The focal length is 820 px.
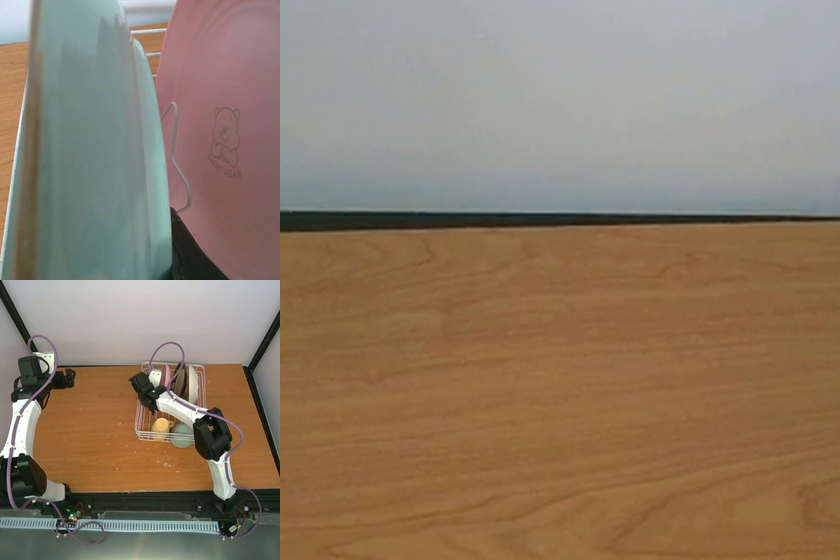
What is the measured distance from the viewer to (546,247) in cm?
50.8

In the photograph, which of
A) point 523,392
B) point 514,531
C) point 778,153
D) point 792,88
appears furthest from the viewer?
point 778,153

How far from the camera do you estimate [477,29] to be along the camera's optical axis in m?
0.43

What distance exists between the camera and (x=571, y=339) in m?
0.47

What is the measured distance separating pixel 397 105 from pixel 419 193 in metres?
0.07

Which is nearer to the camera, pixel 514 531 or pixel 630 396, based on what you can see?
pixel 514 531

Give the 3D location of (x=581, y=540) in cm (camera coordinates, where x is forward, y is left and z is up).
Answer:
(39.5, -1.1, -12.8)

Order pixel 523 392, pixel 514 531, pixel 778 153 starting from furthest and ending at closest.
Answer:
pixel 778 153
pixel 523 392
pixel 514 531

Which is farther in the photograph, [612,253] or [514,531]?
[612,253]

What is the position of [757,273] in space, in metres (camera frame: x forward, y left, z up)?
(0.518, -0.124, 0.004)

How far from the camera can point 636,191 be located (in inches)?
21.25

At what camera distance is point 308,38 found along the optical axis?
1.380 feet

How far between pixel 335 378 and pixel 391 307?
5.5 centimetres

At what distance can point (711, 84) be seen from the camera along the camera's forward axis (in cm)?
47.5

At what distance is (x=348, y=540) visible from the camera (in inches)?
14.92

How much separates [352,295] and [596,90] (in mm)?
180

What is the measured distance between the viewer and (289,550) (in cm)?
37.2

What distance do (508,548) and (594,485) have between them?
0.06 metres

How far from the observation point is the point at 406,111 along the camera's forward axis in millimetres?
465

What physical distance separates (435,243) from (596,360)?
0.12 meters

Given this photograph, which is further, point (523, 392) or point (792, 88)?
point (792, 88)

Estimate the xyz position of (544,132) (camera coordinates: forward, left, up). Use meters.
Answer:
(0.490, 0.009, 0.086)

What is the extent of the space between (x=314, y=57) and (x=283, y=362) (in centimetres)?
16.0
